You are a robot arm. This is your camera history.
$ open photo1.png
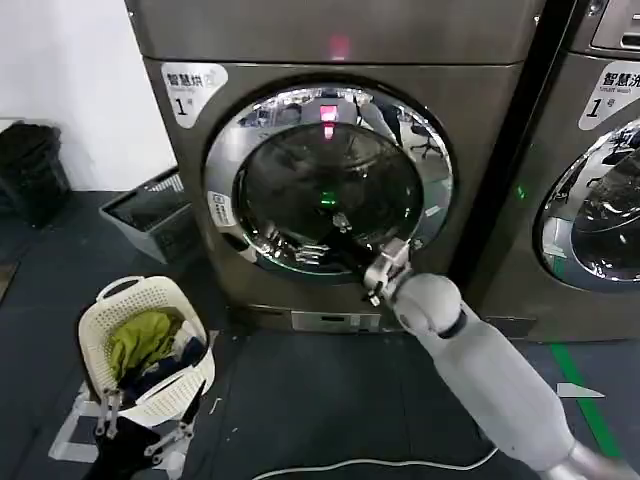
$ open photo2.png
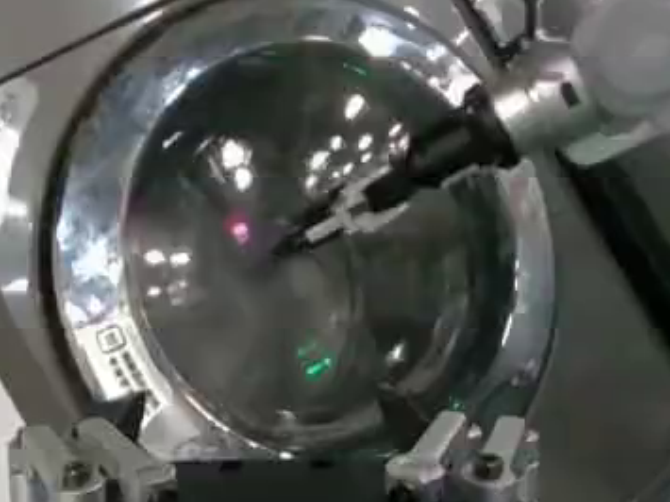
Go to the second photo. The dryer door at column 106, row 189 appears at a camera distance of 56.2 centimeters.
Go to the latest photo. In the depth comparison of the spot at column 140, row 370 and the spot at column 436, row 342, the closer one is the spot at column 140, row 370.
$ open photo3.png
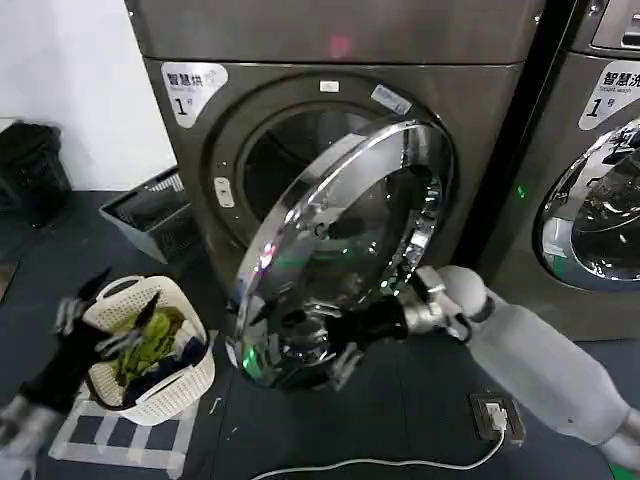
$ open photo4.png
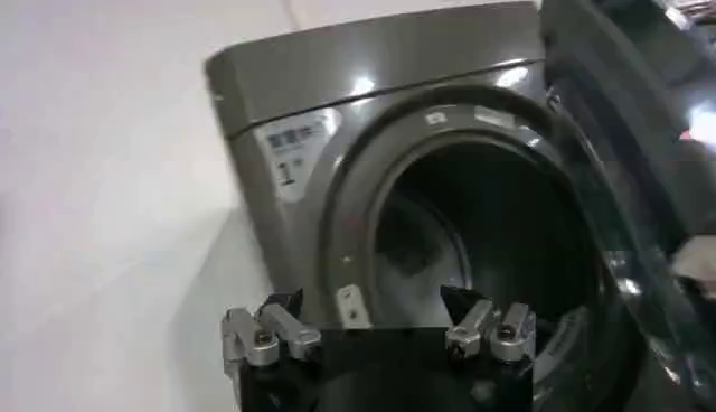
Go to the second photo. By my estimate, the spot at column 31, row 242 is 54.8 centimeters from the camera.
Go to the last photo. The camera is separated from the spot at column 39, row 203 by 102.0 centimeters.
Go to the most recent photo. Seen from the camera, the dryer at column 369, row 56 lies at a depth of 61.0 centimeters.
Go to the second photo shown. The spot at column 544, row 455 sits 74.2 centimeters from the camera.
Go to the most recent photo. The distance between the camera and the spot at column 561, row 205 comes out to 63.2 centimeters.
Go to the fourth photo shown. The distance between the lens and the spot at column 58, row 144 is 107.4 centimeters.
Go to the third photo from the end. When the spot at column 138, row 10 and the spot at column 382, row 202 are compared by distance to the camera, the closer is the spot at column 382, row 202.
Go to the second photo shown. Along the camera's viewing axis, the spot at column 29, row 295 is 54.2 centimeters out.
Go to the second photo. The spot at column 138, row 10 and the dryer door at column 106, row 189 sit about 21.2 centimeters from each other.
